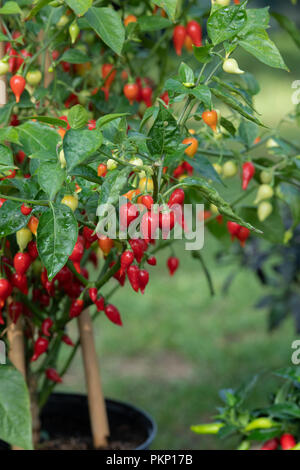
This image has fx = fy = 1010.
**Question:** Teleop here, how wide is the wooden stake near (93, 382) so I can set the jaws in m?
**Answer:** Probably around 0.016 m.

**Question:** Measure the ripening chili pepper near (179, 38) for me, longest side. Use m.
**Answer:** Best guess, 0.032 m.

